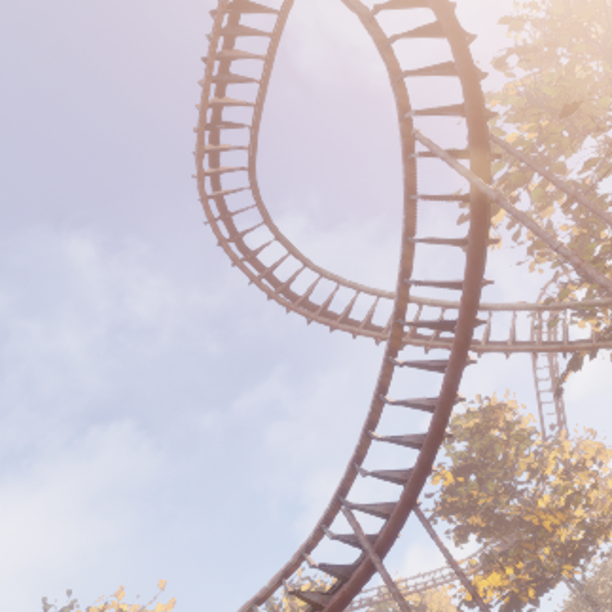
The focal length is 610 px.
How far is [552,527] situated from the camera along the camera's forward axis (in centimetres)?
2934

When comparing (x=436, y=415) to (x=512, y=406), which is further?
(x=512, y=406)

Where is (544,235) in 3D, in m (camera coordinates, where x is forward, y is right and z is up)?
(8.94, 3.77, 1.12)

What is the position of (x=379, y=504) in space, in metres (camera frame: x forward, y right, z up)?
(13.47, 1.74, -4.33)

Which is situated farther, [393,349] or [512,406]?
[512,406]

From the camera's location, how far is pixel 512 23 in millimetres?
18714

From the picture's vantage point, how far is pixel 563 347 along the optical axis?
58.0 feet

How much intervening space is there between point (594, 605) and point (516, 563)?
6163mm

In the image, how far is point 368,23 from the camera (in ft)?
38.4

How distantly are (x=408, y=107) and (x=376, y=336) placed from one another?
10318mm

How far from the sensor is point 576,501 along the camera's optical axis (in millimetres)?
28258

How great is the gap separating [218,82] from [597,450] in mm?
26776

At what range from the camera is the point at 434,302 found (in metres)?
21.3

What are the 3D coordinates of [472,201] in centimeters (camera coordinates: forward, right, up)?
(1141, 332, 207)

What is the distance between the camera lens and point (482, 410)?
32.5 metres

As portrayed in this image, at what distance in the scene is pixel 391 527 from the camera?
43.2 ft

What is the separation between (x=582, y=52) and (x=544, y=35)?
1.50 m

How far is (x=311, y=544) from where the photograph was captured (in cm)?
1360

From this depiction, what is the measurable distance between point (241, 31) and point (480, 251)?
1222cm

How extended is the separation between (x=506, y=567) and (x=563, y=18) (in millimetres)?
25204
